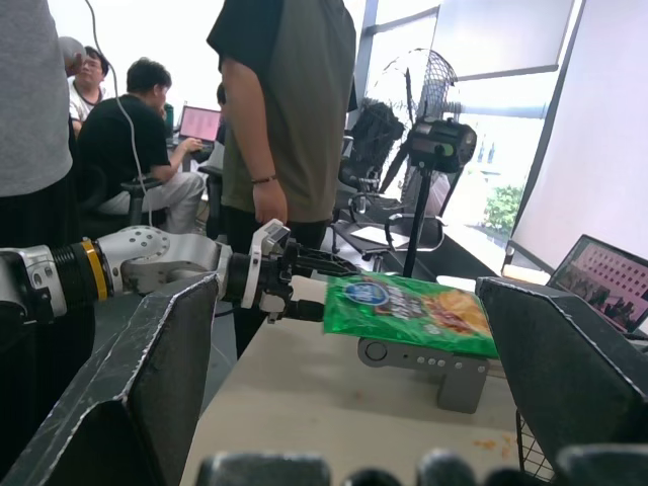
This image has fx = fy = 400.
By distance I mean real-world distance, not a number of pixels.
A straight line from the spot at column 414, row 147 to the spot at column 248, row 110 would be 51.1 centimeters long.
A straight line from the spot at column 20, row 303 to the spot at column 274, row 244 would be 22.9 centimeters long.
A straight line from the spot at column 474, row 397 to the spot at column 480, row 342 would be 5.9 centimeters long.
The depth of the spot at column 480, row 342 is 41.1 centimeters.
Ranking the spot at column 248, row 110 and the spot at column 414, row 147 by depth, the farther comes out as the spot at column 414, row 147.
The distance from the camera to the spot at column 474, row 397 is 41.6 centimeters.
From where the picture was taken, the spot at column 274, row 244 is about 43.1 centimeters away.
From where the picture was taken, the spot at column 324, row 400 is about 40.6 centimeters away.
